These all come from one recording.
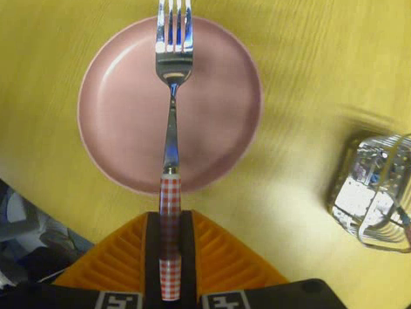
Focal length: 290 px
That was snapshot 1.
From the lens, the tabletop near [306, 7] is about 268 mm away.
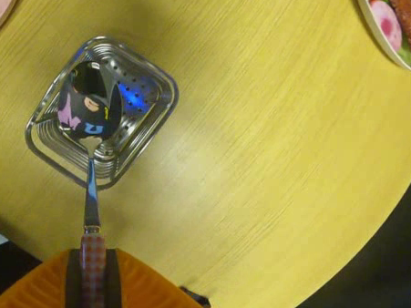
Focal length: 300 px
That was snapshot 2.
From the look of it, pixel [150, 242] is 316 mm from the camera.
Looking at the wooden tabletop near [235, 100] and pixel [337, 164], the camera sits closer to the wooden tabletop near [235, 100].
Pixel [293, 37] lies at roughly 308 mm from the camera.
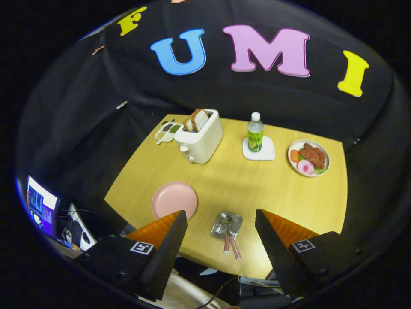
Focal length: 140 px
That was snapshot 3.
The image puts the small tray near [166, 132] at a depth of 856 mm.
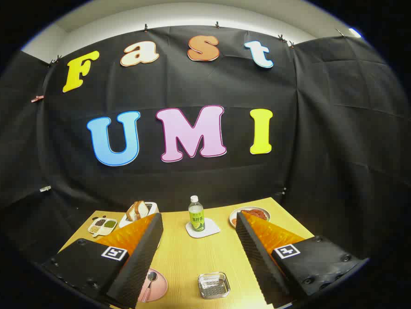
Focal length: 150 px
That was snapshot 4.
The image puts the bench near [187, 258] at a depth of 437 mm.
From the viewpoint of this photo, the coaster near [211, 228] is 601 mm away.
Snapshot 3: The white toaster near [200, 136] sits 508 mm from the camera.
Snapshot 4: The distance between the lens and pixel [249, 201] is 890 mm.
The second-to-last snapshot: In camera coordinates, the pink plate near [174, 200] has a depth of 530 mm.
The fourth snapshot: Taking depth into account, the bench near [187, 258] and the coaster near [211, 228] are 197 mm apart.
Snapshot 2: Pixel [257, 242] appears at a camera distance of 355 mm.
